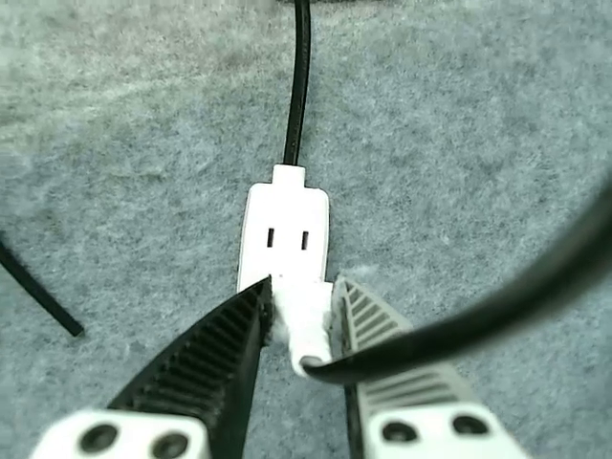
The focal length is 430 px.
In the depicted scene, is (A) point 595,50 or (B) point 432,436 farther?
(A) point 595,50

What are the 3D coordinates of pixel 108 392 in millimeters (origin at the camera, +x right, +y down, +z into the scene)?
(-73, 60, 160)

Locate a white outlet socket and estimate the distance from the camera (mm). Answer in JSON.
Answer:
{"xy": [285, 234], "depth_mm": 149}

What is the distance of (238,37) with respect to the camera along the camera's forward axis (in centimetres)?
15.8

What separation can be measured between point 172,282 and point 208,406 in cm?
8.6

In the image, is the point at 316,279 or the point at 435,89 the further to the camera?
the point at 435,89

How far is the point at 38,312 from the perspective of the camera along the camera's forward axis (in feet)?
0.501

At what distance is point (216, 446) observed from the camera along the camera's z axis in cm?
7.6

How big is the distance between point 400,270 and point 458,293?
0.029m

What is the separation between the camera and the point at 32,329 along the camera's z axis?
0.501 feet

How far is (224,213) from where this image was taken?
0.163 m

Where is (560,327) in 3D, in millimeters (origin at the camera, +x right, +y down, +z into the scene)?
(115, 44, 197)

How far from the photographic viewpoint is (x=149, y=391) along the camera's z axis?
3.30 inches

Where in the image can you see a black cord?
(298, 86)

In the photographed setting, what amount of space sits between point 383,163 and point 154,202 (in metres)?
0.089

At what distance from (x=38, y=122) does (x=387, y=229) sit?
5.22 inches

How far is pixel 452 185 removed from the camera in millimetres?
180

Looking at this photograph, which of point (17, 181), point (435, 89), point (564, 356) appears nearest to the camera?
point (17, 181)

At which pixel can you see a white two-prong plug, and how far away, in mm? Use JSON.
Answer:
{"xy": [304, 330], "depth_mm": 118}

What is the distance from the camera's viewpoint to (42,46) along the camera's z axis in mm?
146
